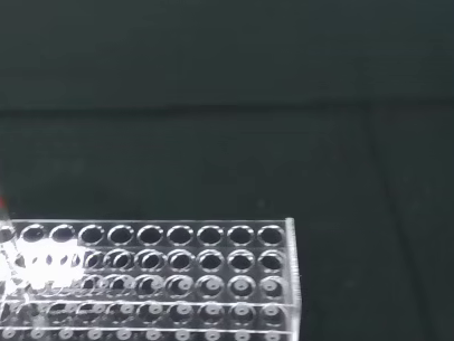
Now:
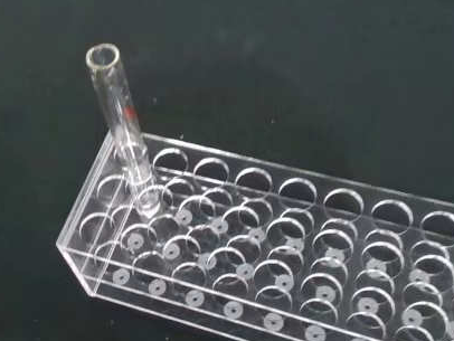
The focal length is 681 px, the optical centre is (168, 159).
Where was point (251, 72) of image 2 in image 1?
[81, 181]
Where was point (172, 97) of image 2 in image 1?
[27, 207]
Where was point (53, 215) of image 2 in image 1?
out of view
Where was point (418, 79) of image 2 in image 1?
[193, 167]
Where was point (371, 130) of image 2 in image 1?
[169, 202]
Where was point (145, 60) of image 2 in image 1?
[3, 187]
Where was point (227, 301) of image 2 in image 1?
[89, 327]
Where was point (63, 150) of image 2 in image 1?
out of view
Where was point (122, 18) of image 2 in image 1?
out of view
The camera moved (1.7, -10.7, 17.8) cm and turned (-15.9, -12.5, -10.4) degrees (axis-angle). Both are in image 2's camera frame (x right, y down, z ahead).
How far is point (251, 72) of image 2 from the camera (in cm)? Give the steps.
In image 1: (81, 181)
Lens distortion: small
With the camera's turn undone = (81, 181) rotated by (15.9, 12.5, 10.4) degrees = (245, -14)
Shift in y = -14 − 72 = -86 px
Pixels from centre = -14 − 159 = -173 px
Depth = (focal length × move down − pixels from centre × move ahead) / shift = (681 × (-10.7) − (-173) × 17.8) / (-86) = (-7286.7 − (-3079.4)) / (-86) = -4207.3 / (-86) = 48.9 cm
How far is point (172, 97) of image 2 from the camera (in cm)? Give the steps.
In image 1: (27, 207)
Lens distortion: small
With the camera's turn undone = (27, 207) rotated by (15.9, 12.5, 10.4) degrees = (187, 4)
Shift in y = 4 − 97 = -93 px
Pixels from centre = 4 − 159 = -155 px
Depth = (focal length × move down − pixels from centre × move ahead) / shift = (681 × (-10.7) − (-155) × 17.8) / (-93) = (-7286.7 − (-2759)) / (-93) = -4527.7 / (-93) = 48.7 cm
